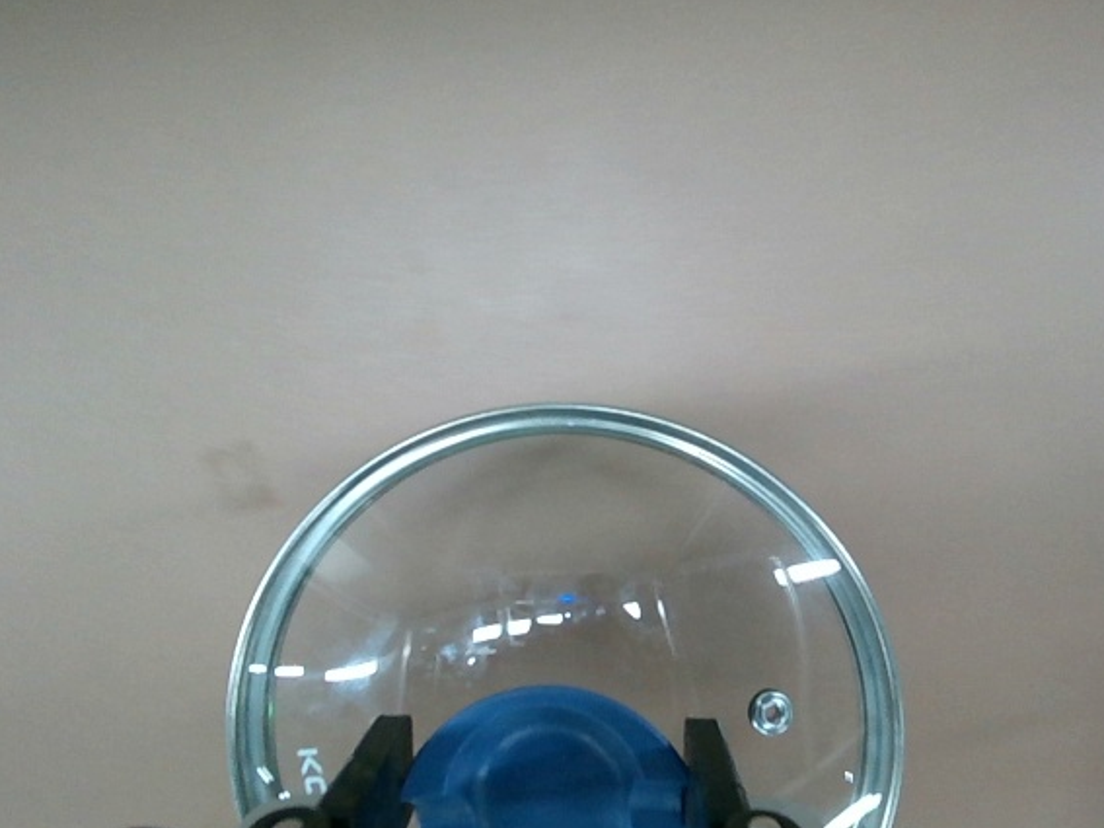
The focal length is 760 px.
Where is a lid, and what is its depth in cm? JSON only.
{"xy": [608, 552], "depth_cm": 32.1}
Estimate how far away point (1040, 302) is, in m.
0.318
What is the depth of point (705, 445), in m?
0.196
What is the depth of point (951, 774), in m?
0.345
